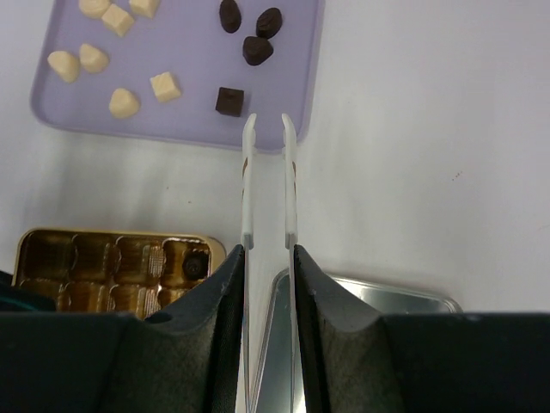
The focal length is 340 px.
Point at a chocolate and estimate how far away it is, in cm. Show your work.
Position in the image: (270, 21)
Opposite edges: (257, 23), (282, 23)
Size in pixels = 282 - 257 = 25 px
Physical size ≈ 2.8 cm
Depth = focal length × physical size / size in pixels = 340 × 2.8 / 25 = 38.1 cm
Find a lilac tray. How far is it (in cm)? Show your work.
Position in the image: (184, 42)
Opposite edges: (43, 50), (312, 77)
Size in pixels = √((312 - 43)² + (77 - 50)²) = 270 px
Physical size ≈ 31.7 cm
Depth = focal length × physical size / size in pixels = 340 × 31.7 / 270 = 39.9 cm
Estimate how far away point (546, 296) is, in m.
0.33
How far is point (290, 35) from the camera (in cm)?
38.1
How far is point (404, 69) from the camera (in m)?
0.37
